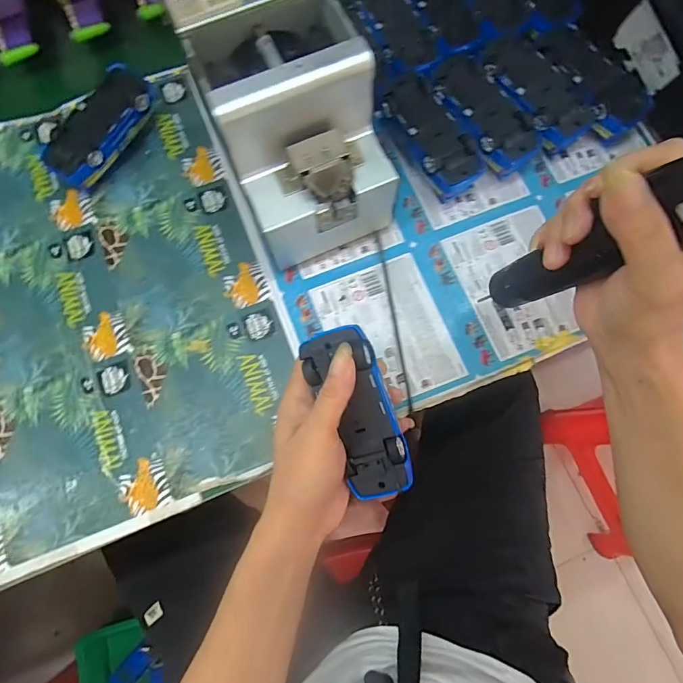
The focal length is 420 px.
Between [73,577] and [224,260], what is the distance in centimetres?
103.9

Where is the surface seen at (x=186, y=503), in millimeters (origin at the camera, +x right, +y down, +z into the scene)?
(-133, 140, 365)

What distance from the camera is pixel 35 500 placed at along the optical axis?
1.204 ft

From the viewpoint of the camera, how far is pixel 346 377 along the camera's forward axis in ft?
0.96

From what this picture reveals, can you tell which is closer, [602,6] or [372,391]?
[372,391]

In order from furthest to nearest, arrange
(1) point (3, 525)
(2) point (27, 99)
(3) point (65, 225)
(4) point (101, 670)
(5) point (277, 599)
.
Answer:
(4) point (101, 670), (2) point (27, 99), (3) point (65, 225), (1) point (3, 525), (5) point (277, 599)

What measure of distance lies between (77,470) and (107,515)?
0.160ft

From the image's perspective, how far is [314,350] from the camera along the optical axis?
309mm

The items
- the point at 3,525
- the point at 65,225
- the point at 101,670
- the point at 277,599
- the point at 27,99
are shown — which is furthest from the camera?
the point at 101,670

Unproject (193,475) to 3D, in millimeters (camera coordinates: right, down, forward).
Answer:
(-130, 117, 369)

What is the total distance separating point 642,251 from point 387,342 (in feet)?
0.74

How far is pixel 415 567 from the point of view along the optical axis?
1.691ft

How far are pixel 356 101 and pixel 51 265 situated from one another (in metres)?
0.33

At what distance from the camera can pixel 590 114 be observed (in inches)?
16.53

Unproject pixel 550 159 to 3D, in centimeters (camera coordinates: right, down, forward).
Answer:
(22.0, -19.2, 44.6)

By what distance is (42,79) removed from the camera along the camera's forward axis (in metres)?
0.53

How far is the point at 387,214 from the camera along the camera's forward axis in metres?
0.42

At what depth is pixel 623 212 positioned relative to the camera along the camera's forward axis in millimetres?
197

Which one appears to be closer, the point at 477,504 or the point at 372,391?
the point at 372,391

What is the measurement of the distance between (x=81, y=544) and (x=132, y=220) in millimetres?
306

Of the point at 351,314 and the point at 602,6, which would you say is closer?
the point at 351,314

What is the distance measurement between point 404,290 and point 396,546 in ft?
1.09

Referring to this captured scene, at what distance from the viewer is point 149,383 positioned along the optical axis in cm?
39.2
